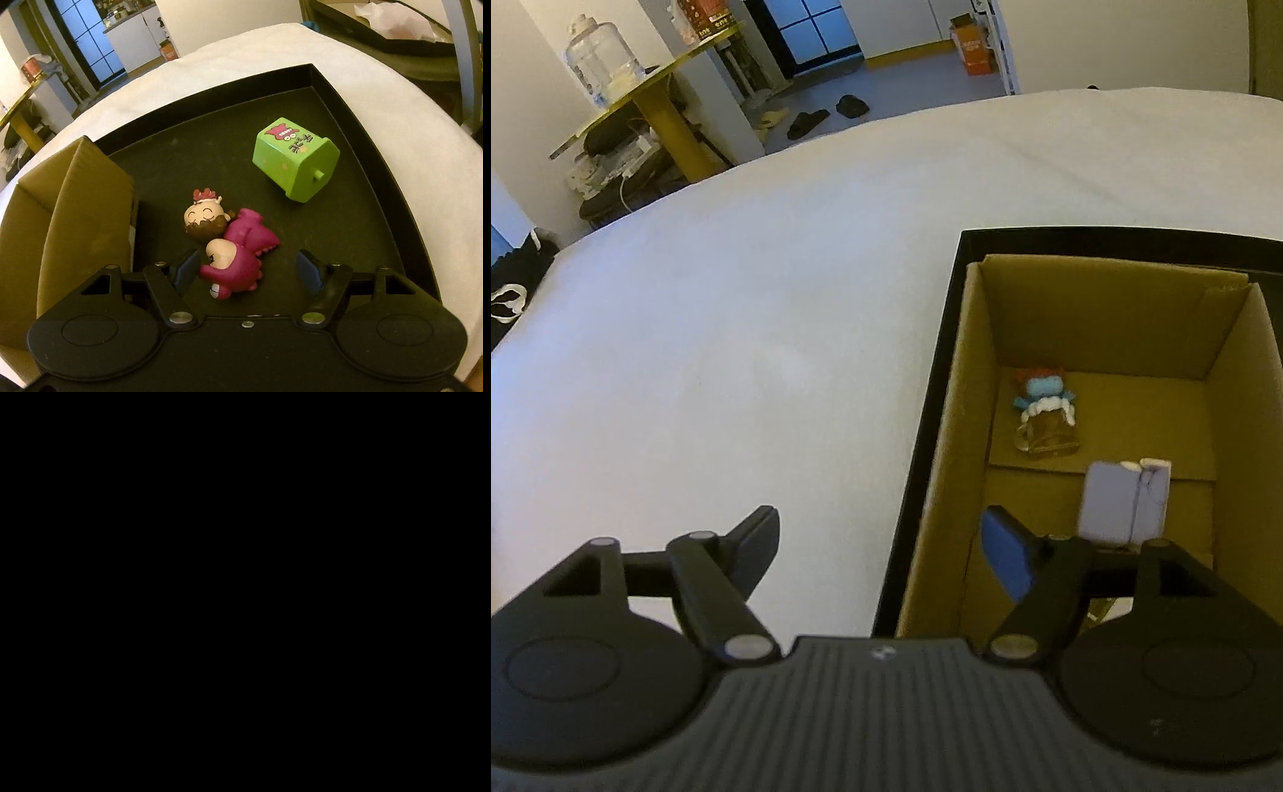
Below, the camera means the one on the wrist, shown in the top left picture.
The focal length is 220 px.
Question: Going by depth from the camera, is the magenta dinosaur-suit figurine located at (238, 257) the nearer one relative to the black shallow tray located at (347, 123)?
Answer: Yes.

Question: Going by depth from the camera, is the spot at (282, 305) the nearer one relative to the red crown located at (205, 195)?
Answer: Yes.

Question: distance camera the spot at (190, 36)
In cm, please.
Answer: Maybe 113.0 centimeters.

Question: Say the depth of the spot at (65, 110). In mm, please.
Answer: Close to 1297 millimeters.

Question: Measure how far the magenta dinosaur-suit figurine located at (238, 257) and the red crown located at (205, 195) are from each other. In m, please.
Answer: Looks like 0.061 meters.

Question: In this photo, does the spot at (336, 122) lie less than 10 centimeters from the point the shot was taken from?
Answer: No.

